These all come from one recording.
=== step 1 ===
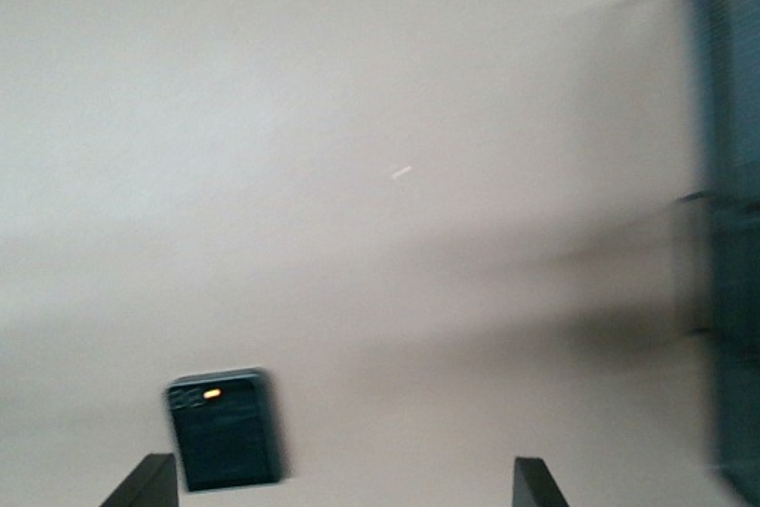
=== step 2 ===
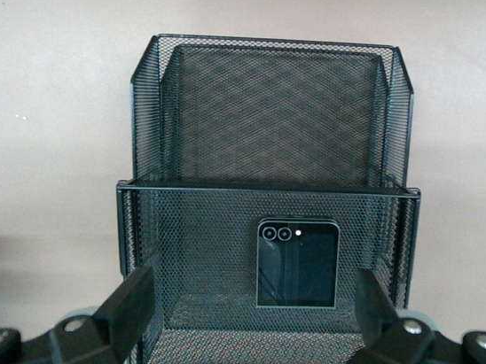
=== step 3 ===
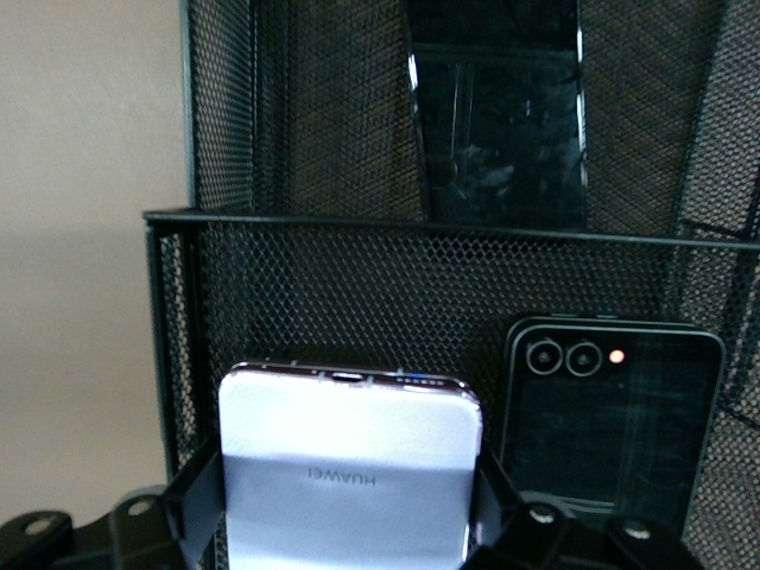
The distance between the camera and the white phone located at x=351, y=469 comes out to 0.135 m.
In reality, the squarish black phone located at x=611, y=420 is 0.072 m wide.
